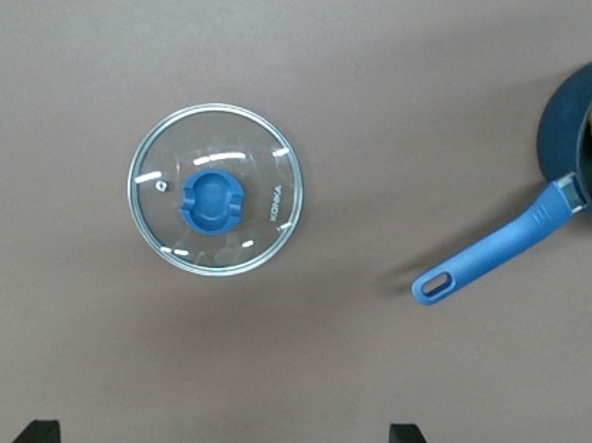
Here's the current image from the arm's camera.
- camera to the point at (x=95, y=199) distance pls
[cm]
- 54.0 centimeters
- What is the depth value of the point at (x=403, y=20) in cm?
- 53.0 centimeters
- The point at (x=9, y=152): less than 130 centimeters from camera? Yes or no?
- yes
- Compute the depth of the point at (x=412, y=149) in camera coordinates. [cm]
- 55.9 centimeters
